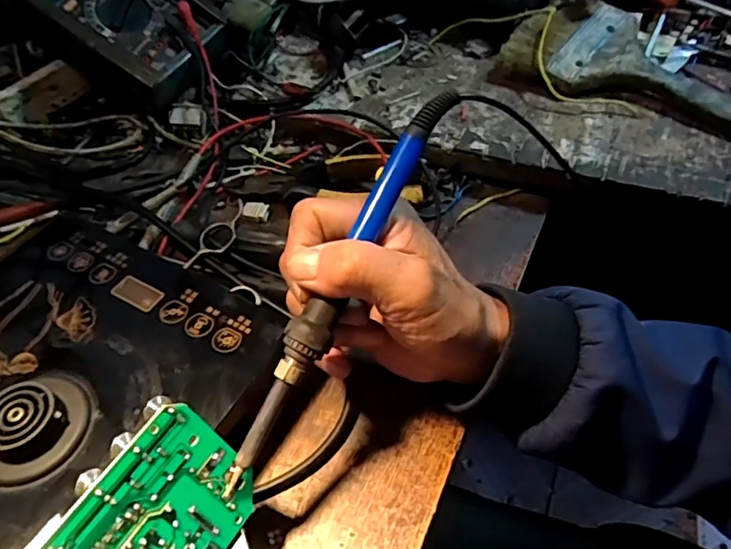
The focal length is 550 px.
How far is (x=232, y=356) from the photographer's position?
298 millimetres

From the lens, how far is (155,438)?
0.760ft

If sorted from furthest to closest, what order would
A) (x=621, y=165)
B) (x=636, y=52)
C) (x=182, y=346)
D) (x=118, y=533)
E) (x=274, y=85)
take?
1. (x=274, y=85)
2. (x=636, y=52)
3. (x=621, y=165)
4. (x=182, y=346)
5. (x=118, y=533)

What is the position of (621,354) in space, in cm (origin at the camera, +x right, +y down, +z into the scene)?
(13.1, 4.1, 28.2)

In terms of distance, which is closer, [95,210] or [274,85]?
[95,210]

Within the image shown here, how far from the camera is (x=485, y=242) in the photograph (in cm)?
40.6

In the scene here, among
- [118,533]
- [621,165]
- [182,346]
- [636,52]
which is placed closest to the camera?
[118,533]

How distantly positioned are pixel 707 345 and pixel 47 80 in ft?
1.823

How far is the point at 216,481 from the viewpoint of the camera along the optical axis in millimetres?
248

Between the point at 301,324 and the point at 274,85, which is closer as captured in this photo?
the point at 301,324

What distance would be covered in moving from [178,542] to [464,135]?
33.5 cm

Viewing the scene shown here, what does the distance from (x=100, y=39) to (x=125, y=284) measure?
0.808ft

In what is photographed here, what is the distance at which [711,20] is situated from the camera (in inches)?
18.75

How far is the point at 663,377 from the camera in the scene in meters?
0.298

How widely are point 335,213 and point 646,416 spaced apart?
194 mm

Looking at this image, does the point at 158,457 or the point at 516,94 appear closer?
the point at 158,457

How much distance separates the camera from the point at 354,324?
0.902ft

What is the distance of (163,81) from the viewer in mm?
455

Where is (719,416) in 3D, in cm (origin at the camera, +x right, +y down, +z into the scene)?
(19.9, 8.0, 30.9)

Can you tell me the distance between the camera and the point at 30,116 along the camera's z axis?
493 mm

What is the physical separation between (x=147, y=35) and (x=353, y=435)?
15.01 inches

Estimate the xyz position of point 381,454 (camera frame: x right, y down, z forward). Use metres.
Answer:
(0.009, 0.101, 0.310)

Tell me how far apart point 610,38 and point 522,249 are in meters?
0.202
